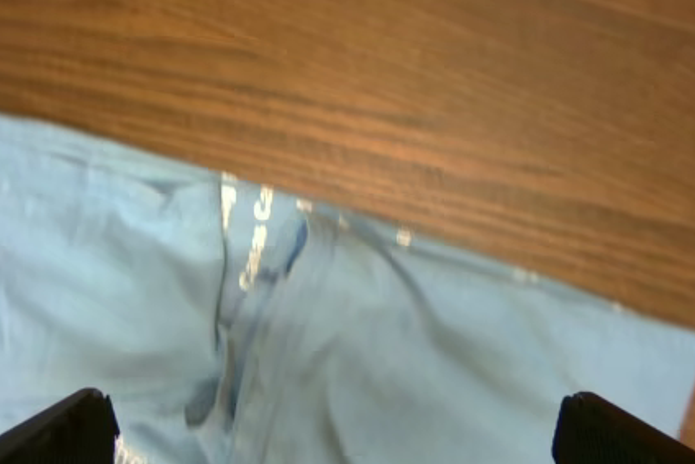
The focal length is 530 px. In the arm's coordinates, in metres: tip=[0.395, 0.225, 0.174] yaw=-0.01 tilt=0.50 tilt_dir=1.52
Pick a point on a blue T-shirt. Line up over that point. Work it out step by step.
Blue T-shirt: at (336, 364)
Spot straight below the gripper: (328, 316)
Gap right in the picture ≈ 0.004 m
Gap up in the picture ≈ -0.025 m
Picture right, in the arm's axes = (cos(yaw), sin(yaw)) = (cos(-0.01), sin(-0.01)) = (1.000, -0.010)
Picture up, in the arm's axes = (-sin(yaw), cos(yaw)) = (0.010, 1.000)
Move = gap right × picture right + gap up × picture up = 0.004 × (1.000, -0.010) + (-0.025) × (0.010, 1.000) = (0.004, -0.025) m
New position = tip + move = (0.395, 0.225) + (0.004, -0.025) = (0.399, 0.200) m
Distance to move = √(0.004² + (-0.025)²) = 0.025 m
Lined up before the move (within 0.02 m)? 0.025 ≥ 0.02, so no
